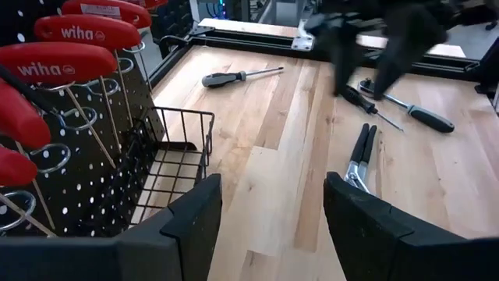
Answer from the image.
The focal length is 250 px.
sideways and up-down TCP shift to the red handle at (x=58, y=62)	5.3 in left and 1.9 in up
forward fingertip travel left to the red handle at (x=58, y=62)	2.8 in
